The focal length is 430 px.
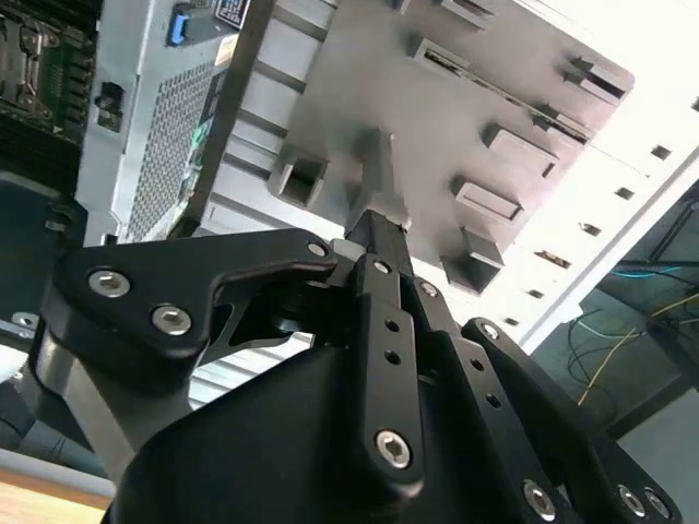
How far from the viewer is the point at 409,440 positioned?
69 mm

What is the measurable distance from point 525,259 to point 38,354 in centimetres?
39.5

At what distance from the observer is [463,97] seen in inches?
12.68

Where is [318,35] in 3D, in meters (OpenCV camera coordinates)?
(-0.021, -0.161, 0.311)

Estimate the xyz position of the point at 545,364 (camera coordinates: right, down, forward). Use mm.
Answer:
(709, 379, 1544)

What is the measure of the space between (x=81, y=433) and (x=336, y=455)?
51 mm

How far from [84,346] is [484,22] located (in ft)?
0.97

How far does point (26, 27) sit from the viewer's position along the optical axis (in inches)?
11.61

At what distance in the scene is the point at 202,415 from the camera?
6.5cm

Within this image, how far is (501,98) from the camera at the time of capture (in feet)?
1.05

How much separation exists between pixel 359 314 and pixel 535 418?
5.1 centimetres

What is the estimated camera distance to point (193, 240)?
0.10 metres

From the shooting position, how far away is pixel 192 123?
0.28 metres

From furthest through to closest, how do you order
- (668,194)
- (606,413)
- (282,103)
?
(606,413)
(668,194)
(282,103)

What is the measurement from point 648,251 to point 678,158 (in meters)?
1.11

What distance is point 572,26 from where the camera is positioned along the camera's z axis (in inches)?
11.80

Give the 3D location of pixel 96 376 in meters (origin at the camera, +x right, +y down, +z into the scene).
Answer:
(-0.041, 0.019, 0.071)

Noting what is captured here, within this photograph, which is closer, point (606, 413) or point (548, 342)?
point (548, 342)

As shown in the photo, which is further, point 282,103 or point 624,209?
point 624,209

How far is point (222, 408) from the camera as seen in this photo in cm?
6.8

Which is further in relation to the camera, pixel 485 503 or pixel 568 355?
pixel 568 355

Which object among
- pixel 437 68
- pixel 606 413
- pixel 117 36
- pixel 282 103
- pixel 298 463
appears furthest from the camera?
pixel 606 413

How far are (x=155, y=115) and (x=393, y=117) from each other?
0.18 metres
